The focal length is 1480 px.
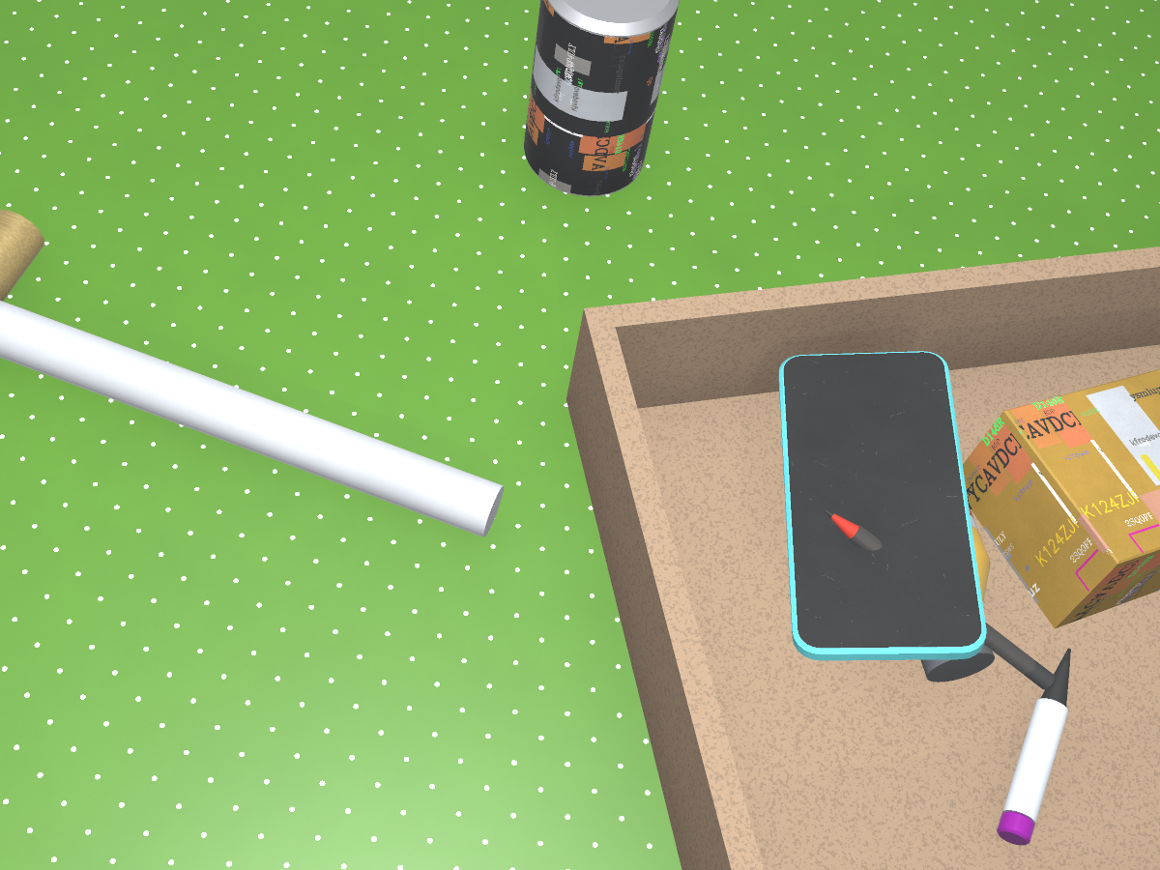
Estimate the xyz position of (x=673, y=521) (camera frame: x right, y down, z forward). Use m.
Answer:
(0.043, 0.040, 0.691)

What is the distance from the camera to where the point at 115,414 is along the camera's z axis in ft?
2.267

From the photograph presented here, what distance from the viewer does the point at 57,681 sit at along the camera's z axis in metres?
0.621

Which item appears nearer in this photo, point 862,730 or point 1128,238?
point 862,730

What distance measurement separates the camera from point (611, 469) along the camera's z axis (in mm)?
646

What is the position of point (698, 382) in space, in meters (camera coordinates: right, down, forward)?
(0.057, -0.025, 0.713)

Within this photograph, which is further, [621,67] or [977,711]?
[621,67]

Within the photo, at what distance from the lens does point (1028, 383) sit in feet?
2.484

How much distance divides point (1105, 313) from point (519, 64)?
34.6 centimetres

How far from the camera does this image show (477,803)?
2.014 feet

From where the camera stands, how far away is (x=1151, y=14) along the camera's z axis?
923 millimetres

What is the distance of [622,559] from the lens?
647 mm

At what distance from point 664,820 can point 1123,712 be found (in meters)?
0.217

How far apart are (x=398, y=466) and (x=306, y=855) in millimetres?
172

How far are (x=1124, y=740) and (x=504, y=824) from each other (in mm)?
278

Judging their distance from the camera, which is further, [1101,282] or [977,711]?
[1101,282]

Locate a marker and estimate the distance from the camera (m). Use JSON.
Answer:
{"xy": [1035, 760], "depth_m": 0.632}

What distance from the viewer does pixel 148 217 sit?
753mm
